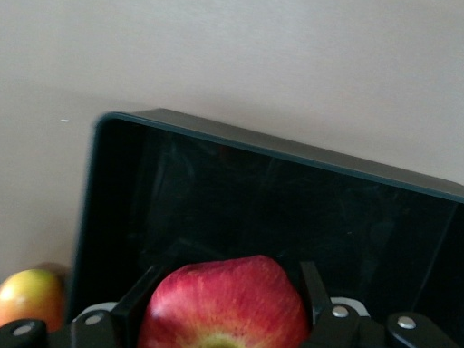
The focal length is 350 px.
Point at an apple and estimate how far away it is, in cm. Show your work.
Position in the image: (221, 309)
Endpoints: (147, 307), (304, 307)
Apparent size = 304 - 147 = 157 px
True size ~ 5.7 cm
Distance = focal length * true size / apparent size = 350 * 5.7 / 157 = 12.7 cm
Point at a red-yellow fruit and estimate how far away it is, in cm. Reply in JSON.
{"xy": [24, 298], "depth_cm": 30.1}
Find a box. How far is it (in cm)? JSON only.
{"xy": [280, 196], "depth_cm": 33.1}
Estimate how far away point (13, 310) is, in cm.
29.8
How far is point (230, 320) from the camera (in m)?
0.12
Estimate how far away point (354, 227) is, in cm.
34.1
